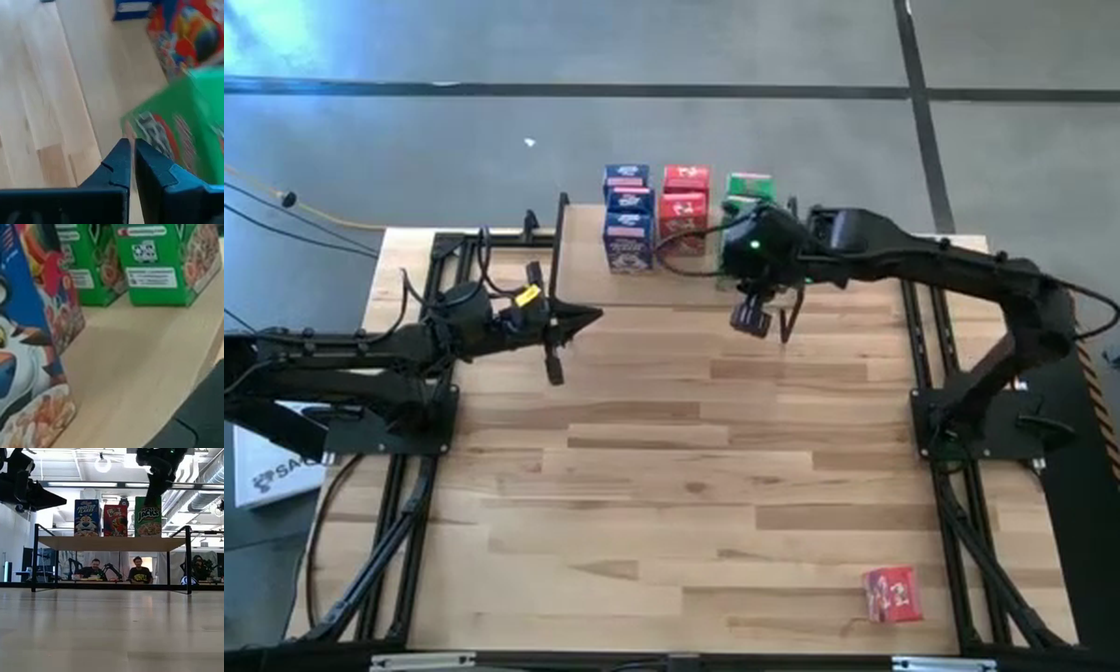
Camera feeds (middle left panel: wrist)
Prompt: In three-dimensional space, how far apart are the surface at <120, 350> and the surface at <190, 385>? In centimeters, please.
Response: 6.3 cm

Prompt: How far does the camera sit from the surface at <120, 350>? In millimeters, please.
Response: 286 mm

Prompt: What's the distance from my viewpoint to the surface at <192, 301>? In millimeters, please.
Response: 314 mm

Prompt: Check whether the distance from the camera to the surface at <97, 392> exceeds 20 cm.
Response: yes

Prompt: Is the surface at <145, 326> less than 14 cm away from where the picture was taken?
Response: no

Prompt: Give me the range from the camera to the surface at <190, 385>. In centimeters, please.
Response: 23.5 cm

